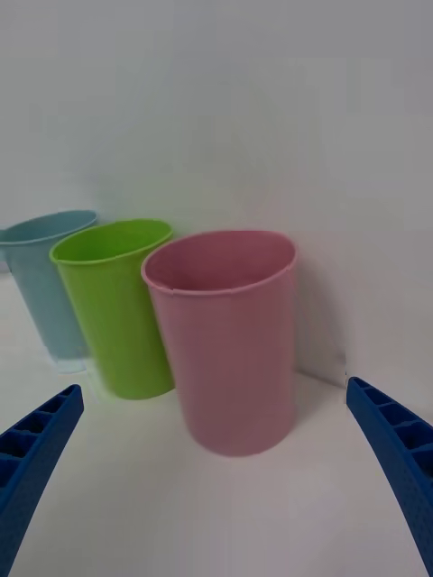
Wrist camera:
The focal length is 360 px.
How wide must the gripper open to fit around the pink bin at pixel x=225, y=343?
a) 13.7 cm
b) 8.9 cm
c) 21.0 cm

a

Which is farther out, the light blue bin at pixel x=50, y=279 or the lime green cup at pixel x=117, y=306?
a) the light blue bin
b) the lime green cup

a

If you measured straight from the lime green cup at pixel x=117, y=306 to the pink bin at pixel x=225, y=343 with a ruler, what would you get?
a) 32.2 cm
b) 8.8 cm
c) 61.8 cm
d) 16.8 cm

d

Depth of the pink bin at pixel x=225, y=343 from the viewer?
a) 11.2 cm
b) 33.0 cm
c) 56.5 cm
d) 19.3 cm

b

